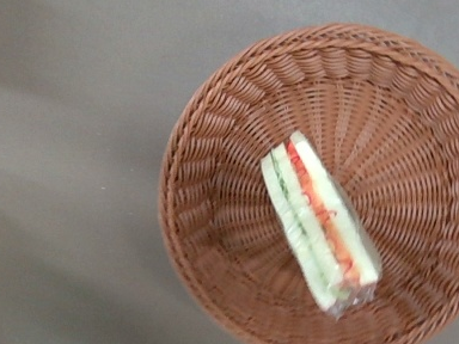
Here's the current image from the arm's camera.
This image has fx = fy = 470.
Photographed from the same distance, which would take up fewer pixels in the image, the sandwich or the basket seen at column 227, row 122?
the sandwich
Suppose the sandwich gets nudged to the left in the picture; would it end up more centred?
yes
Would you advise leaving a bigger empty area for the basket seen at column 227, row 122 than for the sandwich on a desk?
yes
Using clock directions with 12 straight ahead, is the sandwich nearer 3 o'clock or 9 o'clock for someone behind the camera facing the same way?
3 o'clock
